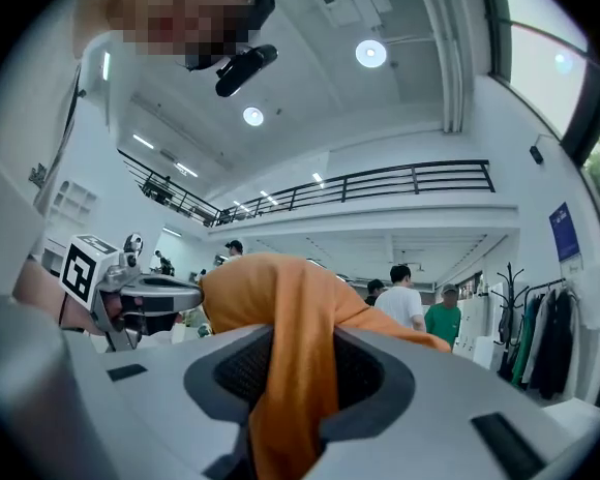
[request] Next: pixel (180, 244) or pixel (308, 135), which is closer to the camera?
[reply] Going with pixel (308, 135).
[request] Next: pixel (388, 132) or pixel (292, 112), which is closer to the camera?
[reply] Going with pixel (388, 132).
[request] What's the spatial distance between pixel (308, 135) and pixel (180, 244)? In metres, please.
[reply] That's roughly 6.33 metres.
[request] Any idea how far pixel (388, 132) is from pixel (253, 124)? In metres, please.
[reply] They're about 3.28 metres apart.
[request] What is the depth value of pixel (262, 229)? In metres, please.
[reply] 3.66 metres from the camera.
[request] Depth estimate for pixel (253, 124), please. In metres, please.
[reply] Its depth is about 3.46 metres.
